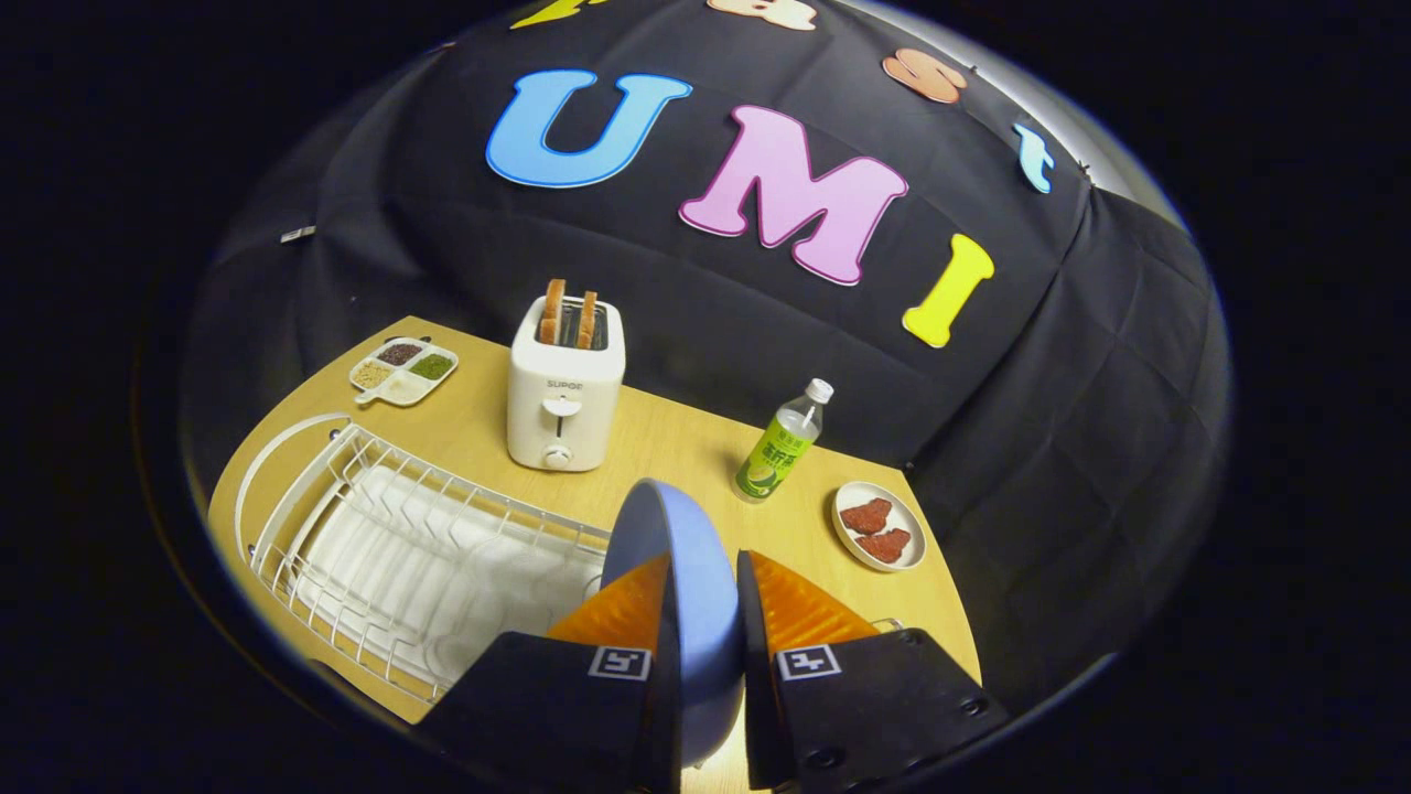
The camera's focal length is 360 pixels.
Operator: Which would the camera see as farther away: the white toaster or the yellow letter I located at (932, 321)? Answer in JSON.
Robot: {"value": "yellow letter I"}
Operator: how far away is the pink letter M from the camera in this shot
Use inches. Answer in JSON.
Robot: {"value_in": 16.4}
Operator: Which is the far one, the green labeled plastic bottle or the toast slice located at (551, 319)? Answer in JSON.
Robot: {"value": "green labeled plastic bottle"}
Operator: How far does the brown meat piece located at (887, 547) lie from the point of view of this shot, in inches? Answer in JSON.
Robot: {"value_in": 18.7}
